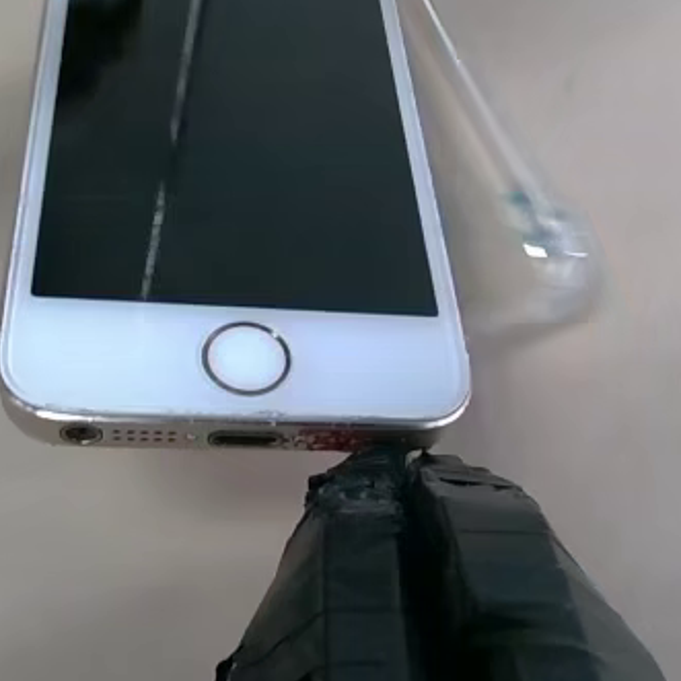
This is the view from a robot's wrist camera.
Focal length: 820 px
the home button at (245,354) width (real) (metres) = 0.011
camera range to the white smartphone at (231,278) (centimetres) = 10.2
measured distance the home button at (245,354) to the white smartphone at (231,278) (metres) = 0.011
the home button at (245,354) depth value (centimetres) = 9.9
